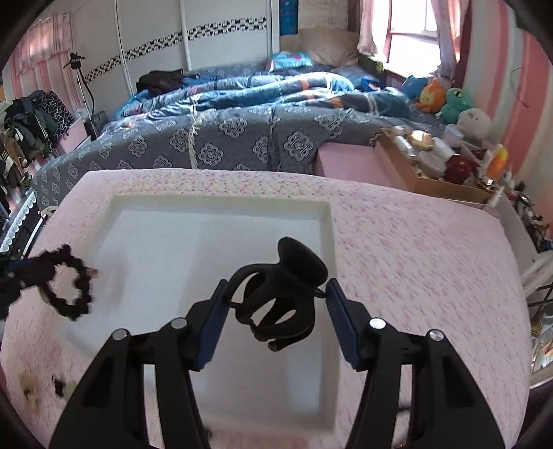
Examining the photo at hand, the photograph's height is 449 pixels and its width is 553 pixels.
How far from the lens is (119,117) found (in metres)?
1.254

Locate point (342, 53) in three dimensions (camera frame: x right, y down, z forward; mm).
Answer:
(649, -1736, 1522)

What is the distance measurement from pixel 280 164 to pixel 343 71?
165.4cm

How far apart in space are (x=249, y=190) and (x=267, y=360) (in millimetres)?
227

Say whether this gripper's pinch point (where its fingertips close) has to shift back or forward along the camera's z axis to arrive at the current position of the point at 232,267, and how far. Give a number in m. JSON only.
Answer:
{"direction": "forward", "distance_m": 0.096}

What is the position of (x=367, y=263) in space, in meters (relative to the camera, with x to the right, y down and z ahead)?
(0.104, 0.042, 0.229)

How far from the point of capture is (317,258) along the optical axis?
9.6 centimetres

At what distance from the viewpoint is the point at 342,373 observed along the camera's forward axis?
154 millimetres

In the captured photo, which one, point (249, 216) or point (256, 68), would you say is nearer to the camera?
point (249, 216)

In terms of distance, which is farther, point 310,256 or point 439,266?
point 439,266

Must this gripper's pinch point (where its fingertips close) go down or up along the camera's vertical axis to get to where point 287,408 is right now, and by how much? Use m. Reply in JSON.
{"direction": "down", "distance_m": 0.121}

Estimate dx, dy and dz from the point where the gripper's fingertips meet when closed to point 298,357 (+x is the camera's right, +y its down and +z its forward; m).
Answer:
(0.018, 0.081, 0.036)

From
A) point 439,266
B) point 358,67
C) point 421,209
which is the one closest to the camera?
point 439,266

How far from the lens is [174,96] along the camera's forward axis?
1181 mm

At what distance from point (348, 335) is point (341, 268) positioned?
0.158 meters

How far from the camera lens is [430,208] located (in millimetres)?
286

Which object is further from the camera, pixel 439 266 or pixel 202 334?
pixel 439 266

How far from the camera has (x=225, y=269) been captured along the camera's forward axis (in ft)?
0.733

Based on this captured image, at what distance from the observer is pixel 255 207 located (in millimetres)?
260

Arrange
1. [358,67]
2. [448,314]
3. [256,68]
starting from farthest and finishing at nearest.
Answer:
[256,68]
[358,67]
[448,314]

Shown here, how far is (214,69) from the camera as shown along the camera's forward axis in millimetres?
1733

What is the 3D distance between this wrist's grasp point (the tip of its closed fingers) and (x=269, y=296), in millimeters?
31

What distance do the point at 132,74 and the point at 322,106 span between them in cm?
278.5

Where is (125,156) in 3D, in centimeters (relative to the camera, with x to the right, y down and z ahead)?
(-54.1, -25.1, 58.6)

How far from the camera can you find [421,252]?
235 mm

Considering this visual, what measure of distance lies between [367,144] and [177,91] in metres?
1.468

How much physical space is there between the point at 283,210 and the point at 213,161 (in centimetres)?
46.8
